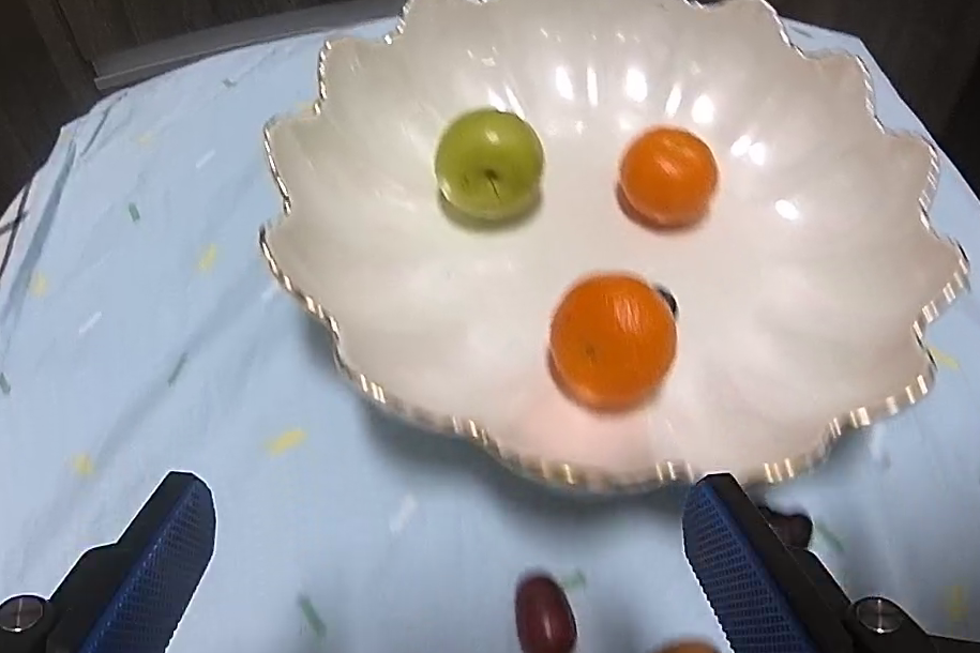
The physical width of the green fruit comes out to 0.05 m.
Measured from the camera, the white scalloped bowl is 0.27 m away.
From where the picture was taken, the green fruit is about 0.27 m away.
